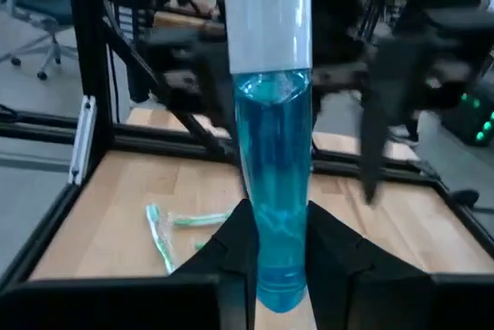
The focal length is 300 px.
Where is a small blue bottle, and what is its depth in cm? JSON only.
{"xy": [269, 23], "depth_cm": 7.1}
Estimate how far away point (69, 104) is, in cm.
224.7
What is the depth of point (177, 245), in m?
0.428
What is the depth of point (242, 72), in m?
0.076
